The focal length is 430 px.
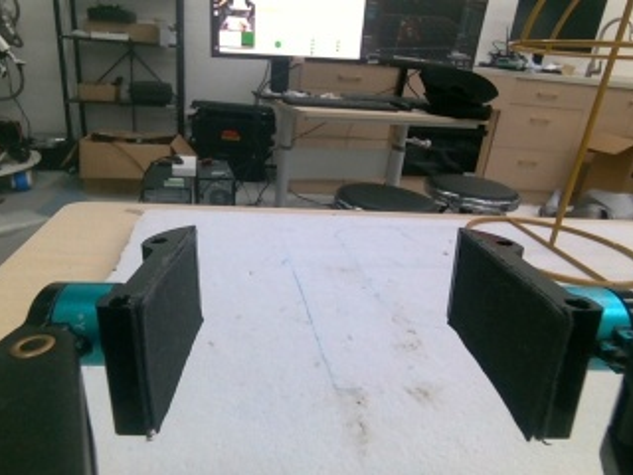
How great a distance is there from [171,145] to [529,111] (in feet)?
7.31

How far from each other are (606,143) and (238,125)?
7.490 ft

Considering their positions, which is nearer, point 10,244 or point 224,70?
point 10,244

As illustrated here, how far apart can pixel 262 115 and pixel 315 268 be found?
8.203 ft

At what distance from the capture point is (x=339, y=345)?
247 millimetres

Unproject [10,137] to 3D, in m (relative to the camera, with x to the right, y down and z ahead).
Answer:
(-1.821, -0.596, 2.412)

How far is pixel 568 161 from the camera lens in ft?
9.79

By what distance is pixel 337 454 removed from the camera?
0.18 metres

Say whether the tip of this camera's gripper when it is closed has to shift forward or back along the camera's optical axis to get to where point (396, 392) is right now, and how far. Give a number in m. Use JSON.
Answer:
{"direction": "forward", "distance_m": 0.104}

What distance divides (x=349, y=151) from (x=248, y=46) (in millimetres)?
673

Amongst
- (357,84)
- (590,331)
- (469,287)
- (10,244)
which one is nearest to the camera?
(590,331)

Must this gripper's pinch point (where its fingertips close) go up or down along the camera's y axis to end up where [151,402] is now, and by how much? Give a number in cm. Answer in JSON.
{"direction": "down", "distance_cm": 2.1}

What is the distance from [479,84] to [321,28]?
2.166 feet

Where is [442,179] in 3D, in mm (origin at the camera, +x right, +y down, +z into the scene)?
(458, -215, 1617)

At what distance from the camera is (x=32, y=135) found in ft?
8.68

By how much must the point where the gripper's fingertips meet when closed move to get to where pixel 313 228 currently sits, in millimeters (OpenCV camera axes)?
(-5, -16, 302)

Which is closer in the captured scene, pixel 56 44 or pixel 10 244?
pixel 10 244

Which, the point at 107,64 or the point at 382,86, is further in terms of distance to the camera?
the point at 107,64

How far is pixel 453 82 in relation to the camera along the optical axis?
5.787 feet

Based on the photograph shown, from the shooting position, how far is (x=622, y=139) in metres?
2.71

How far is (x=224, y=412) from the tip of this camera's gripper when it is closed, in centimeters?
11.3

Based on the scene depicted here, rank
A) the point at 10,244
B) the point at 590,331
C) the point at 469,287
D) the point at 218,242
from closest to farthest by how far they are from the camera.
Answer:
the point at 590,331 < the point at 469,287 < the point at 218,242 < the point at 10,244

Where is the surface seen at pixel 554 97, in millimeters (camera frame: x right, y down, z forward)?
(1495, -880, 2804)

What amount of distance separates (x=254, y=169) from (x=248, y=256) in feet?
8.40

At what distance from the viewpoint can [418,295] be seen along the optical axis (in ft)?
1.03

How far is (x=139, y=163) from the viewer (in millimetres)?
2313

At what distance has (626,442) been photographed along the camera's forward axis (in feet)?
0.23
